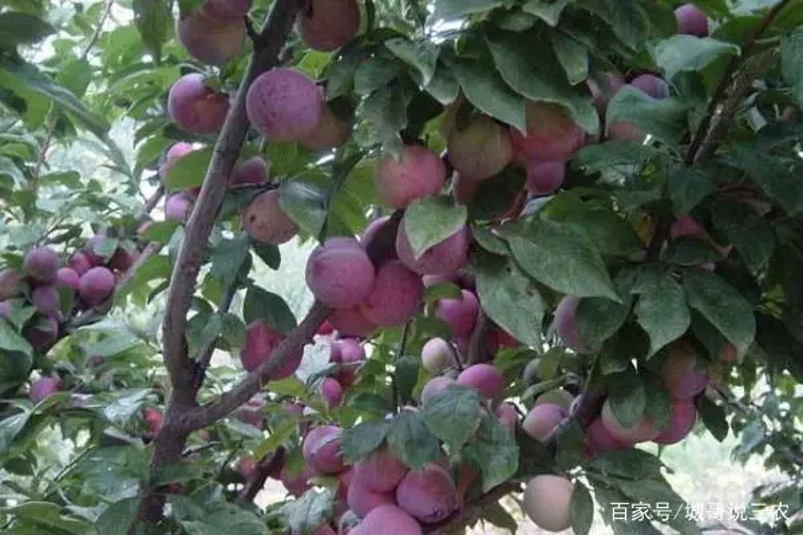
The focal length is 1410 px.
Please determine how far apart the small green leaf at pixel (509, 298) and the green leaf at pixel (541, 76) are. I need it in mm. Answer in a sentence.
I get 140 millimeters.
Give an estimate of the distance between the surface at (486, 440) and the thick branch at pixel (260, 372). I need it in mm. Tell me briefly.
Looks like 167 millimeters.
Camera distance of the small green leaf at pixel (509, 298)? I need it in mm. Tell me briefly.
Looks like 886 millimeters.
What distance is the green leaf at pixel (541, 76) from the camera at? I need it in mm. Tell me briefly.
Roughly 877 millimeters.
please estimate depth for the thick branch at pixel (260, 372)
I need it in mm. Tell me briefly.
About 1001 millimeters from the camera.
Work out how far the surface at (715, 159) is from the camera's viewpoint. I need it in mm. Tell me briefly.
Roughly 950 millimeters.
